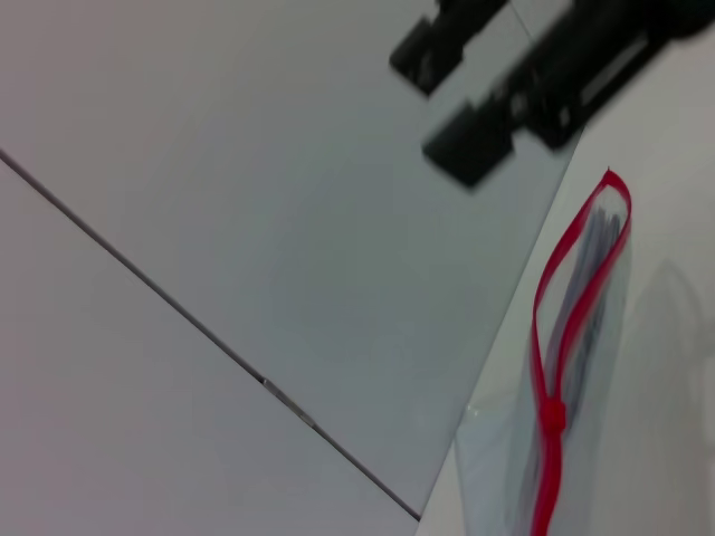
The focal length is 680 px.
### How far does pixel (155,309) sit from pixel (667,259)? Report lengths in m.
The distance is about 0.325 m.

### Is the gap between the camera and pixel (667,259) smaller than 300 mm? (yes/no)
No.

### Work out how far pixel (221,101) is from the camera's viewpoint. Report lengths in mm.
Estimated at 363 mm.

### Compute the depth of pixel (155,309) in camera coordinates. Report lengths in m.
It's about 0.331 m away.

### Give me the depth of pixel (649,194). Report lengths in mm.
502 mm from the camera.

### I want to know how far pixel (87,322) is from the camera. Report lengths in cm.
Roughly 30.9 cm.

